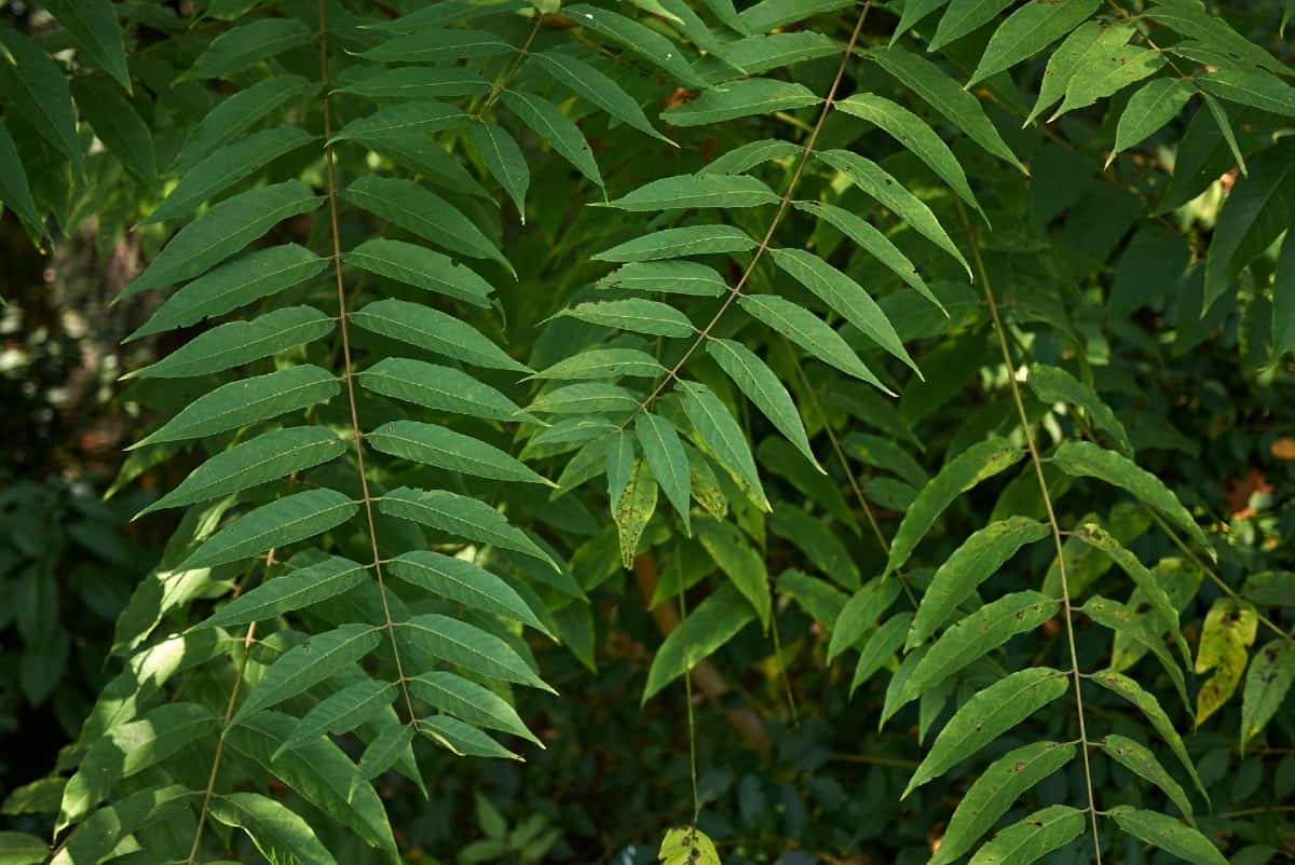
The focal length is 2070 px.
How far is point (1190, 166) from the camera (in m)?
1.126
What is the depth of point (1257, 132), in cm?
112.1
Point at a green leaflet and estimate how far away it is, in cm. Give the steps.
Location: (246, 402)
Edge pixels: (130, 447), (331, 376)
Size in pixels = sqrt((331 - 130)^2 + (447 - 376)^2) = 213 px
Physical size: about 10.0 cm
Depth = focal length * physical size / size in pixels = 2070 * 10.0 / 213 = 97.2 cm
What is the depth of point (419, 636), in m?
0.961
